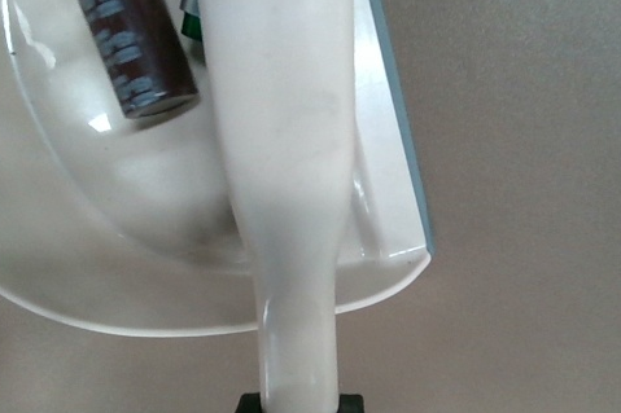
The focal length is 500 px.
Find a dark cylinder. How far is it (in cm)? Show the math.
Position in the image: (132, 39)
Opposite edges: (98, 49), (170, 19)
Size in pixels = √((170 − 98)² + (49 − 19)²) = 78 px
Real size ≈ 2.8 cm
Depth = focal length × real size ÷ size in pixels = 500 × 2.8 ÷ 78 = 17.9 cm
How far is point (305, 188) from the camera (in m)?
0.13
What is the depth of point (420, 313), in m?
0.22
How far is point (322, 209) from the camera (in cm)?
13.5
